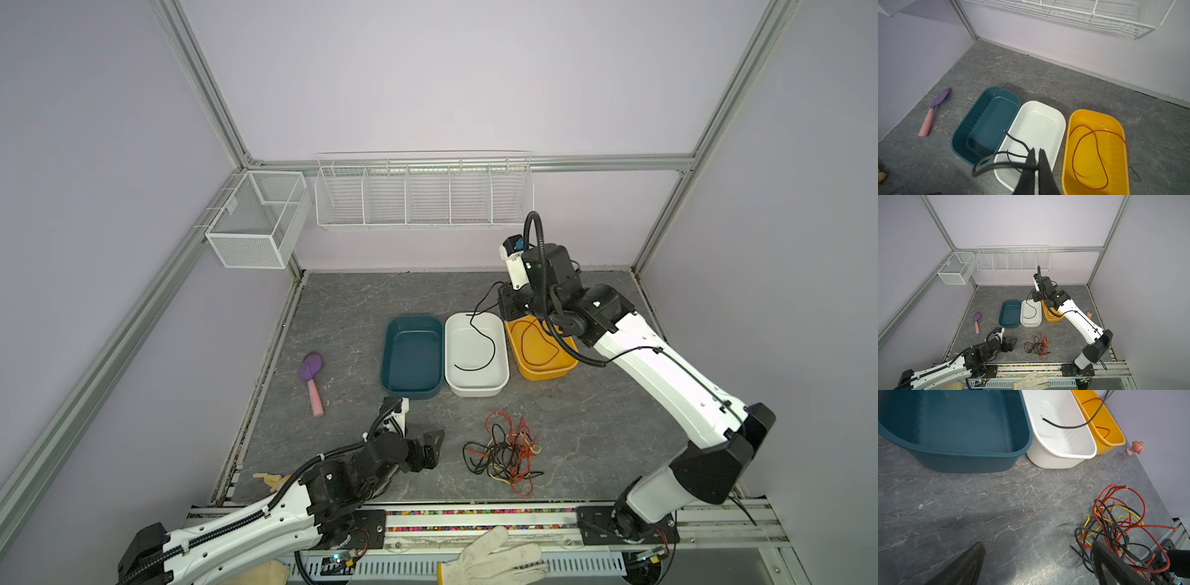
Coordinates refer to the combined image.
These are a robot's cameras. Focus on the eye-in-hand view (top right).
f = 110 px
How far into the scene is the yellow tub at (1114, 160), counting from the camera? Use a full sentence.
The yellow tub at (1114, 160) is at a depth of 33.5 cm.
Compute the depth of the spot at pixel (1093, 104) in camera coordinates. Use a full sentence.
The z-distance from the camera to the spot at pixel (1093, 104) is 44.3 cm.
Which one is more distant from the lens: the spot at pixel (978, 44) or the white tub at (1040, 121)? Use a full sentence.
Between the spot at pixel (978, 44) and the white tub at (1040, 121), the object deeper in the scene is the spot at pixel (978, 44).
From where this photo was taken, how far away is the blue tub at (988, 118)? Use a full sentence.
From the lens, the blue tub at (988, 118) is about 44.2 cm away.
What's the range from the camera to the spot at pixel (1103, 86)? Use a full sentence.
Looking through the camera, the spot at pixel (1103, 86) is about 47.6 cm away.
